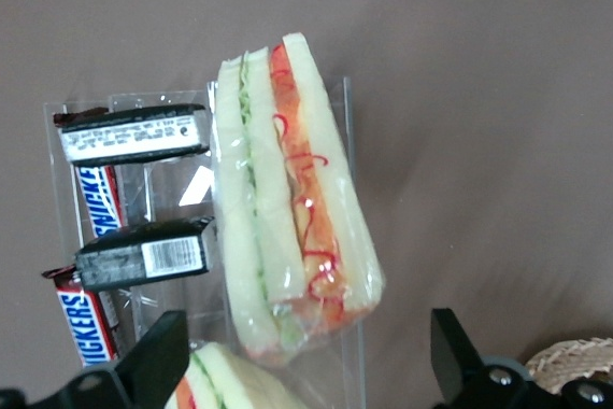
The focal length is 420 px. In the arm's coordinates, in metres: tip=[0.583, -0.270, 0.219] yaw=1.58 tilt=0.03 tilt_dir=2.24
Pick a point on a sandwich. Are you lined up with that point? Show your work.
Sandwich: pixel (302, 267)
Spot straight below the gripper: (313, 310)
Offset right in the picture ≈ -0.004 m
Offset up in the picture ≈ 0.018 m
Picture right, in the arm's axes = (cos(yaw), sin(yaw)) = (cos(1.58), sin(1.58)) = (-0.009, 1.000)
Picture up, in the arm's axes = (-sin(yaw), cos(yaw)) = (-1.000, -0.009)
Move = offset right · picture right + offset up · picture up = -0.004 · (-0.009, 1.000) + 0.018 · (-1.000, -0.009) = (-0.018, -0.004) m
Target = tip + move = (0.583, -0.270) + (-0.018, -0.004) = (0.565, -0.274) m
Distance to move = √((-0.018)² + (-0.004)²) = 0.018 m
Lined up (within 0.02 m)? 0.018 < 0.02, so yes
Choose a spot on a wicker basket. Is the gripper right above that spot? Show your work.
Wicker basket: pixel (606, 358)
Spot straight below the gripper: (313, 310)
Offset right in the picture ≈ 0.239 m
Offset up in the picture ≈ -0.133 m
Picture right, in the arm's axes = (cos(yaw), sin(yaw)) = (cos(1.58), sin(1.58)) = (-0.009, 1.000)
Picture up, in the arm's axes = (-sin(yaw), cos(yaw)) = (-1.000, -0.009)
Move = offset right · picture right + offset up · picture up = 0.239 · (-0.009, 1.000) + (-0.133) · (-1.000, -0.009) = (0.131, 0.240) m
Target = tip + move = (0.583, -0.270) + (0.131, 0.240) = (0.714, -0.030) m
Distance to move = √(0.131² + 0.240²) = 0.273 m
Lined up (within 0.02 m)? 0.273 ≥ 0.02, so no
